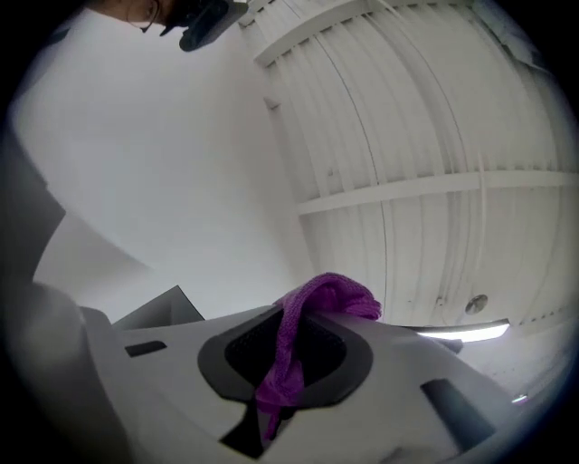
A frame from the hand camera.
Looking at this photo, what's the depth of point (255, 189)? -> 87.7 centimetres
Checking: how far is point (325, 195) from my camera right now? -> 123.6 centimetres
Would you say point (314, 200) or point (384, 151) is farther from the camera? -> point (314, 200)
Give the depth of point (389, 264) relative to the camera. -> 109.2 centimetres
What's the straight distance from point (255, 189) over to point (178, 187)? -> 47.0 centimetres
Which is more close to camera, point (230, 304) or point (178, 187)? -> point (178, 187)
